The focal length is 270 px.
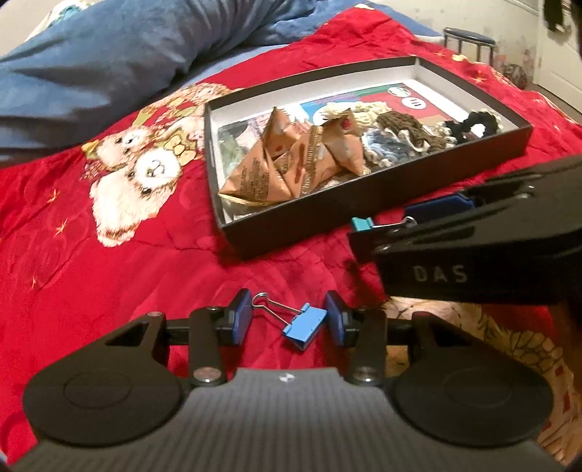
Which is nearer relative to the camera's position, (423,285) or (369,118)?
(423,285)

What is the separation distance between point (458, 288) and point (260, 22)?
781mm

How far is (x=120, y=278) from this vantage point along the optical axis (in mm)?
192

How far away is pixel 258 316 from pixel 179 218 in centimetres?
12.4

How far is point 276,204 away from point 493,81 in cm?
42.4

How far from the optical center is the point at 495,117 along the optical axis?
0.184m

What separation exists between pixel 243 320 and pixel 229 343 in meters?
0.021

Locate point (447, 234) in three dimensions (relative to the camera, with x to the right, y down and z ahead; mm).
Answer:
(53, 1, 78)

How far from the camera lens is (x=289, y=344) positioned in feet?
0.489

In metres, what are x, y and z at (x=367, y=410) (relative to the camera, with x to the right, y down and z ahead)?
(0.017, 0.039, 0.047)

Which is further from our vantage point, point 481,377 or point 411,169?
point 411,169

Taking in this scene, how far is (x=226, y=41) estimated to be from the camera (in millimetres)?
559

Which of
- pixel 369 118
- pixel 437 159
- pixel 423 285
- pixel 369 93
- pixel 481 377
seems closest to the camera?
pixel 481 377

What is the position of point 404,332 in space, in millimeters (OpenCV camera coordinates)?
(45, 39, 92)

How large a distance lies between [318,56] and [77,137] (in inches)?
19.57

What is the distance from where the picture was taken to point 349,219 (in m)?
0.191

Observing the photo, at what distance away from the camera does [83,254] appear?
0.214 m

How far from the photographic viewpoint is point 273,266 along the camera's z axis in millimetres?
186

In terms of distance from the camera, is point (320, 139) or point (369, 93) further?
point (369, 93)

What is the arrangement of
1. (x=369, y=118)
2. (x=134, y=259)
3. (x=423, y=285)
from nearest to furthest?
(x=423, y=285) < (x=134, y=259) < (x=369, y=118)

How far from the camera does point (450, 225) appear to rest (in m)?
0.085

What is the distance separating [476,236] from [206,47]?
691 mm

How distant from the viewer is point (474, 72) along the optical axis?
332 millimetres
